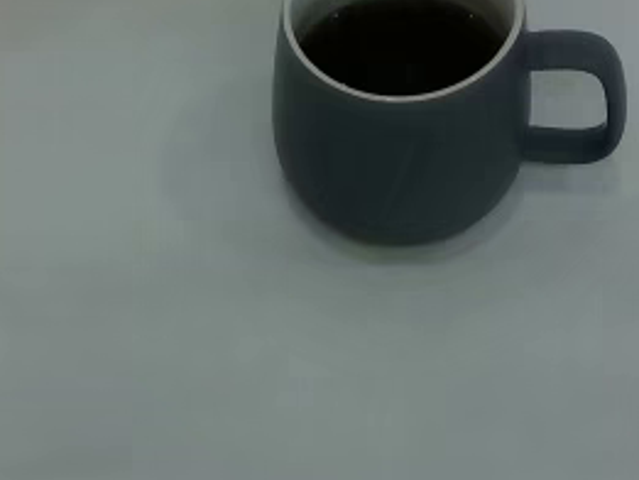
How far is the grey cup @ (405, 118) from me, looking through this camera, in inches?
19.5 inches.
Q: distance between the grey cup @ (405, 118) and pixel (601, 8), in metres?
0.159 metres.
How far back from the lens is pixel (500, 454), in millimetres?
510 millimetres.
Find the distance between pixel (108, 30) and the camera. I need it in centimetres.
61.3 centimetres.
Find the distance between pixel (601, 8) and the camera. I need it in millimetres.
617 millimetres.
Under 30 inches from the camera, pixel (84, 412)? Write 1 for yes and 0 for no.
1
